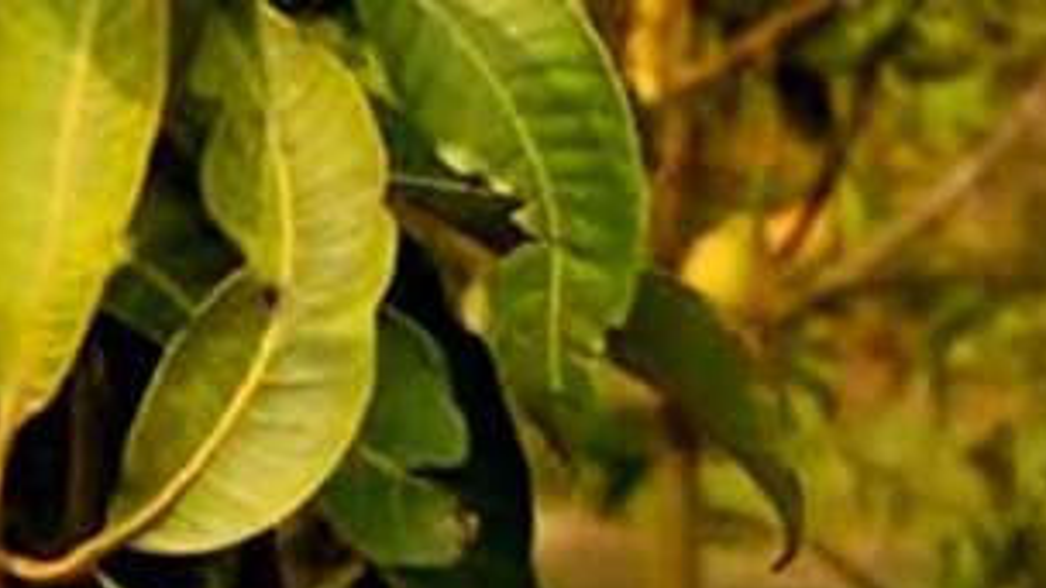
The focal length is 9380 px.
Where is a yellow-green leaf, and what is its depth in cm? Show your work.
Position in the image: (270, 311)
Edges: (215, 545), (318, 42)
Span in pixels = √((318 − 215)² + (545 − 42)²) = 513 px
Actual span ≈ 11.4 cm
Depth = focal length × actual span / span in pixels = 9380 × 11.4 / 513 = 208.4 cm
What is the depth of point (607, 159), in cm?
212.6
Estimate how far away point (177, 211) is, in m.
2.154
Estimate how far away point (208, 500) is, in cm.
208.0
